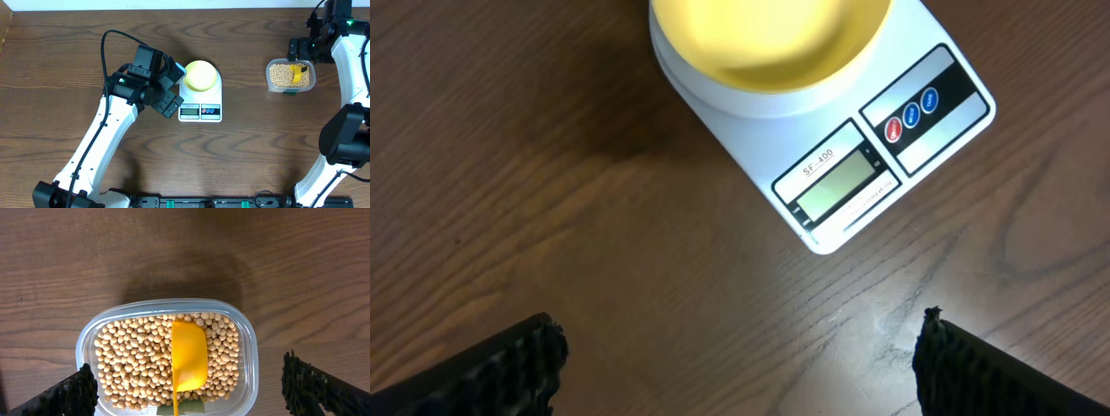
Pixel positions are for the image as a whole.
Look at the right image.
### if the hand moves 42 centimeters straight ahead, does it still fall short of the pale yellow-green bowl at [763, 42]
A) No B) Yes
A)

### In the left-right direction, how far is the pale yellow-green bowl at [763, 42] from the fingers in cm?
Right by 1.3 centimeters.

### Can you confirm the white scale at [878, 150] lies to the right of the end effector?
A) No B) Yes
B)

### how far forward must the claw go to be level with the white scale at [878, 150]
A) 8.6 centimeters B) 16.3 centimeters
B)

